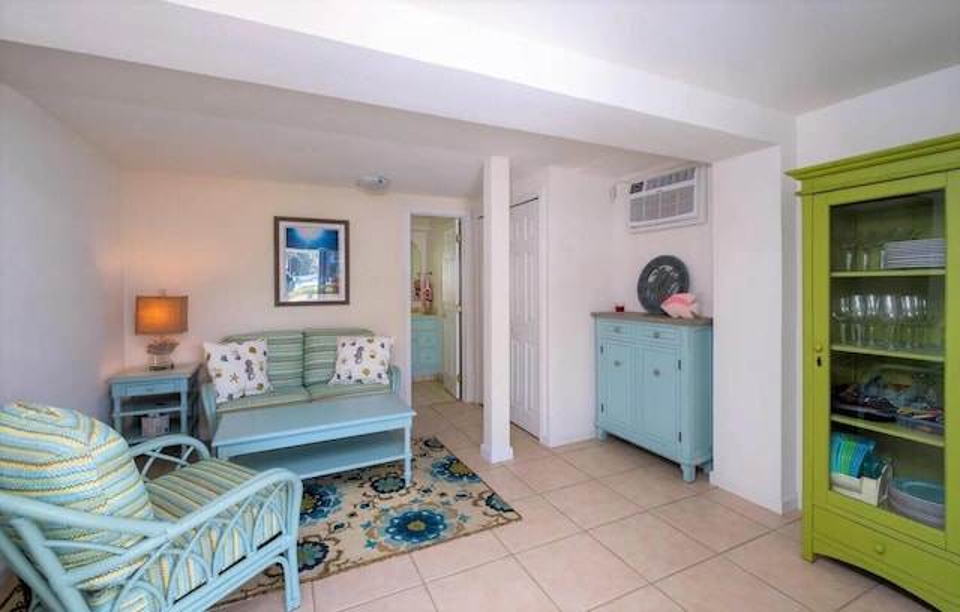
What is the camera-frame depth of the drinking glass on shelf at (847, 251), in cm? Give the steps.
Edge pixels: (845, 230), (847, 271)
True size across the view: about 18.1 cm
Size in the image = sqrt((847 - 845)^2 + (271 - 230)^2) = 41 px
Focal length: about 440 px
Depth = focal length * true size / size in the image = 440 * 18.1 / 41 = 194.2 cm
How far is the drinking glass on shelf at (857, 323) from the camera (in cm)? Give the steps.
Edge pixels: (858, 294), (858, 346)
True size across the view: about 23.0 cm
Size in the image = 346 - 294 = 52 px
Depth = focal length * true size / size in the image = 440 * 23.0 / 52 = 194.6 cm
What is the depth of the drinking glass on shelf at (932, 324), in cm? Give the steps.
Edge pixels: (935, 300), (933, 349)
True size across the view: about 19.4 cm
Size in the image = sqrt((935 - 933)^2 + (349 - 300)^2) = 49 px
Depth = focal length * true size / size in the image = 440 * 19.4 / 49 = 174.2 cm
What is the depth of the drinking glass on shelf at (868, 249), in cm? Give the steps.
Edge pixels: (870, 232), (867, 271)
True size across the view: about 16.8 cm
Size in the image = sqrt((870 - 867)^2 + (271 - 232)^2) = 39 px
Depth = focal length * true size / size in the image = 440 * 16.8 / 39 = 189.5 cm
